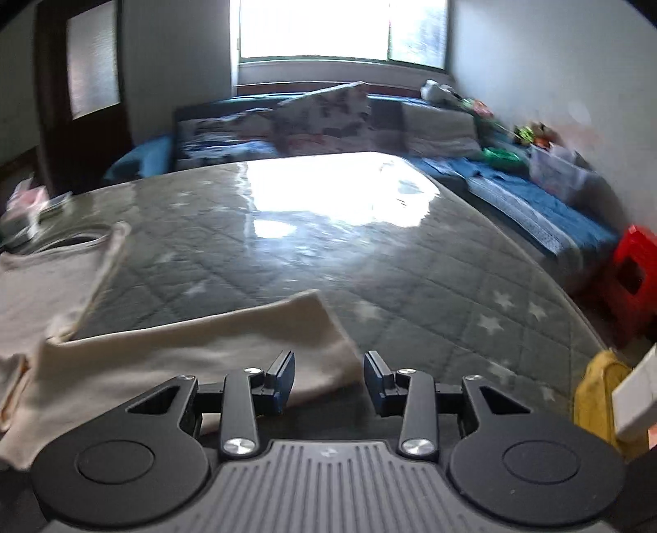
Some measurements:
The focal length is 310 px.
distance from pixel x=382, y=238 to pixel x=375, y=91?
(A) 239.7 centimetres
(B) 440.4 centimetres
A
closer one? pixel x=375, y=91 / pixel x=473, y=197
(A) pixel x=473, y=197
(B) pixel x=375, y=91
A
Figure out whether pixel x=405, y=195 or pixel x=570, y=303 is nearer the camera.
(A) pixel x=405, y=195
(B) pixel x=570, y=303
B
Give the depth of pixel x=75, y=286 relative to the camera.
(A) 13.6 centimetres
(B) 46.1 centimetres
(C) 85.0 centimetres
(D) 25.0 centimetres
D
